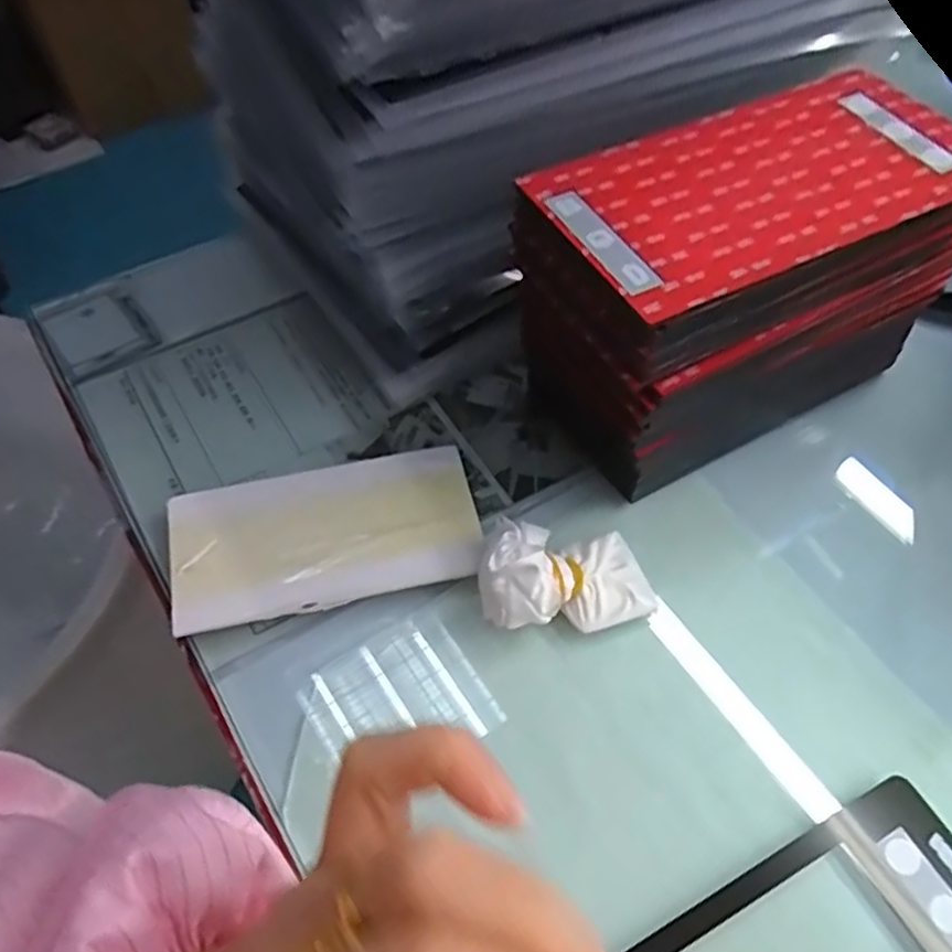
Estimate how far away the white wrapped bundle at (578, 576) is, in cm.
35.4
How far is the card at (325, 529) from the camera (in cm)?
37.4
